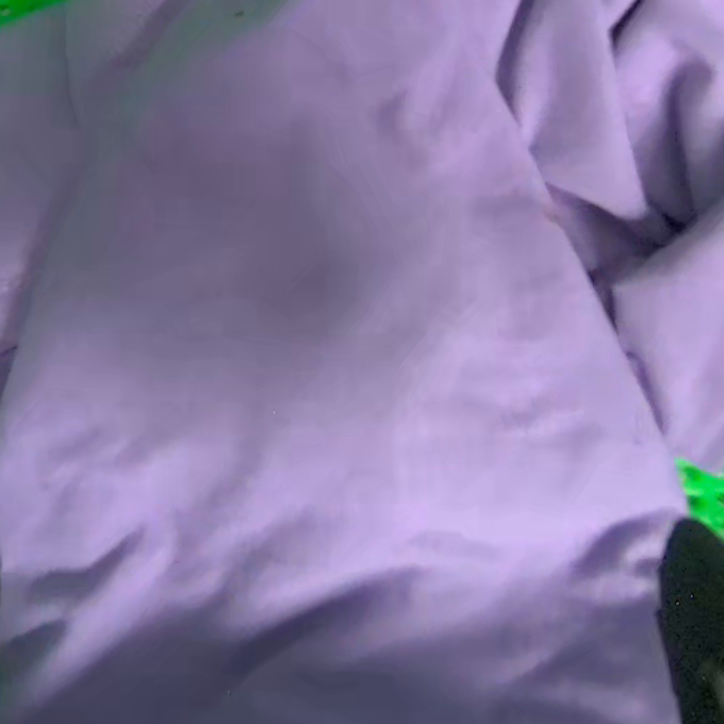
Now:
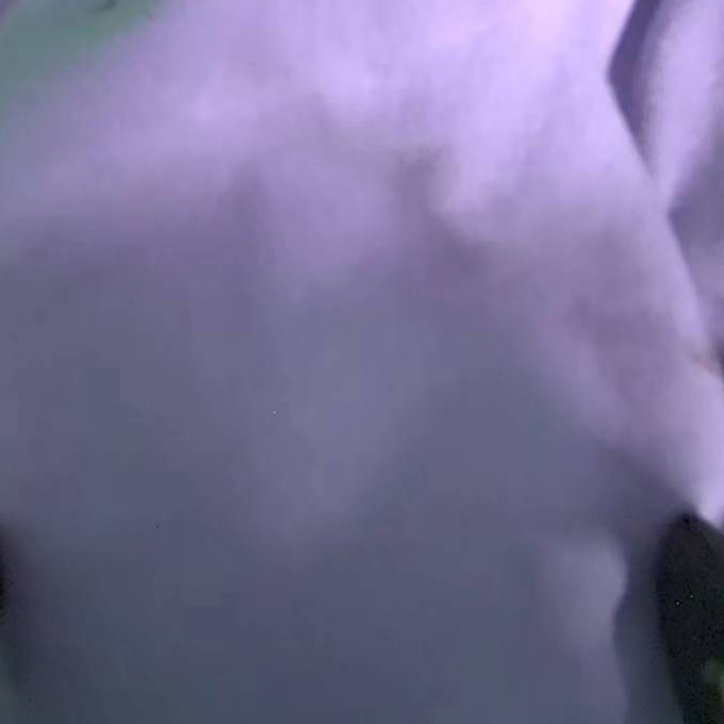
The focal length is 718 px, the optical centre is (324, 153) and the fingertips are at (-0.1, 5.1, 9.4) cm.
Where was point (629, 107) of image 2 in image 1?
[505, 84]
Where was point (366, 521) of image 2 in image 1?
[362, 305]
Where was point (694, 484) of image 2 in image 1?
[554, 284]
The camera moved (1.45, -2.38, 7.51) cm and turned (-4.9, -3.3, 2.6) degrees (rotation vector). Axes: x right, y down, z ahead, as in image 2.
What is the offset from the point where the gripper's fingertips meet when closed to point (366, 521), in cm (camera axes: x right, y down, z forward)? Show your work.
Same point in image 1: (362, 305)
Lens distortion: small
With the camera's turn undone = (362, 305) rotated by (4.9, 3.3, -2.6) degrees = (408, 240)
Parallax in y = 240 - 521 = -281 px
Pixels from centre = 240 - 153 = 87 px
Depth = (focal length × move down - pixels from centre × move ahead) / parallax = (718 × (-2.38) - 87 × 7.51) / (-281) = (-1708.84 - 653.37) / (-281) = -2362.21 / (-281) = 8.4 cm
Right of the camera ≈ 0.5 cm
Down from the camera ≈ 4.0 cm
Offset = (right, down, depth) - fingertips = (0.5, 4.0, 8.4) - (-0.1, 5.1, 9.4) = (0.6, -1.1, -1.0) cm
If I closed now, would that point be between the fingertips? maybe
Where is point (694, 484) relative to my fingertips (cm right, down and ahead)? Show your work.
Same point in image 1: (554, 284)
Lens distortion: small
With the camera's turn undone = (554, 284) rotated by (4.9, 3.3, -2.6) degrees = (602, 212)
Parallax in y = 212 - 484 = -272 px
Pixels from centre = 212 - 153 = 59 px
Depth = (focal length × move down - pixels from centre × move ahead) / parallax = (718 × (-2.38) - 59 × 7.51) / (-272) = (-1708.84 - 443.09) / (-272) = -2151.93 / (-272) = 7.9 cm
Right of the camera ≈ 4.1 cm
Down from the camera ≈ 3.4 cm
Offset = (right, down, depth) - fingertips = (4.1, 3.4, 7.9) - (-0.1, 5.1, 9.4) = (4.2, -1.7, -1.5) cm
If I closed now, would that point be between the fingertips? no
